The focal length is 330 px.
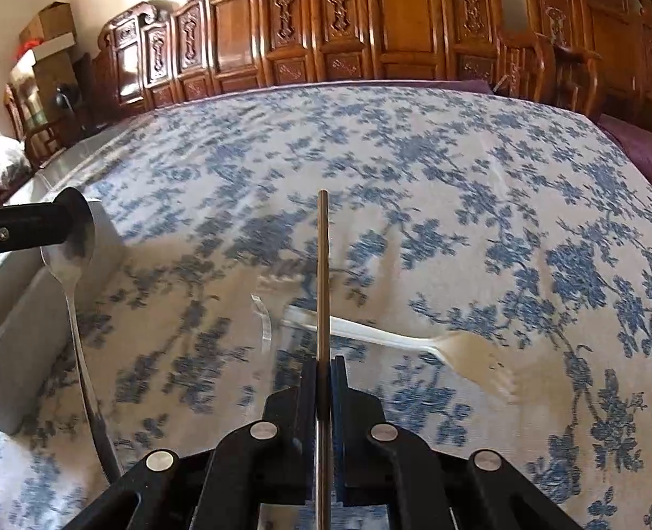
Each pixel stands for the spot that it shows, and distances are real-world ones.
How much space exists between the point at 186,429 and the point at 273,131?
0.389m

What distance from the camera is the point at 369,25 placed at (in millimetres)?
979

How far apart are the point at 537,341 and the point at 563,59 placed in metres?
0.805

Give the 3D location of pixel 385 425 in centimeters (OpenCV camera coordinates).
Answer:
(1.6, 4.2, 7.9)

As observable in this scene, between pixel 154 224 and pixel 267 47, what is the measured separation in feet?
3.921

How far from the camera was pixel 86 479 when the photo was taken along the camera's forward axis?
4.62 inches

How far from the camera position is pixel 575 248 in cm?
19.9

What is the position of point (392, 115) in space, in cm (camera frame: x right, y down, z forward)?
(9.1, -20.8, 42.1)

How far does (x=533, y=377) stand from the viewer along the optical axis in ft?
0.450

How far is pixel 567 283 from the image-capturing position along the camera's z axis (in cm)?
17.7

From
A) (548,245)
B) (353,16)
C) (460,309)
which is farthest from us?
(353,16)

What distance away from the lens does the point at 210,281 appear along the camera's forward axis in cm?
22.0

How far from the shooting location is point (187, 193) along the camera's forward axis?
1.076ft

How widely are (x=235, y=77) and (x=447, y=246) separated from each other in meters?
1.380

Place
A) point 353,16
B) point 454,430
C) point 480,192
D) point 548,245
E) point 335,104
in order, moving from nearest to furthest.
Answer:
point 454,430, point 548,245, point 480,192, point 335,104, point 353,16

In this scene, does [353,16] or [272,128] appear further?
[353,16]

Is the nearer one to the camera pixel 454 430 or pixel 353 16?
pixel 454 430

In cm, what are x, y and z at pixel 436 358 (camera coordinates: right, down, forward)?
(5.6, 4.7, 15.6)

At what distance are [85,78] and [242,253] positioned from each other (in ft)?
7.271

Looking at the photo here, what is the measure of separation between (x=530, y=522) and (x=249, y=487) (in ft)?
0.204

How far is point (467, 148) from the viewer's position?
1.069ft

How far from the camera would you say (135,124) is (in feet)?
2.263

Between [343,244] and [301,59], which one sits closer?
[343,244]
